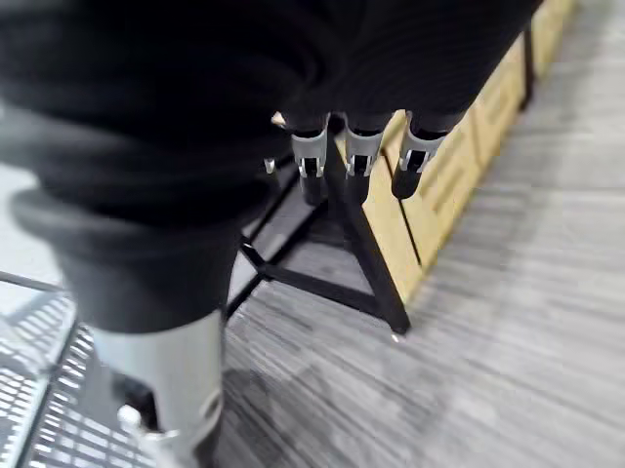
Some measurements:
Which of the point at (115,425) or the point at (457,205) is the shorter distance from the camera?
The point at (115,425).

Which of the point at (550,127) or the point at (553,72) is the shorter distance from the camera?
The point at (550,127).

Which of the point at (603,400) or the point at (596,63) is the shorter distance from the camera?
The point at (603,400).

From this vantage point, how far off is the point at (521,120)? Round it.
44in.

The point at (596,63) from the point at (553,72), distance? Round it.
6in.

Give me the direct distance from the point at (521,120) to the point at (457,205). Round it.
21in.

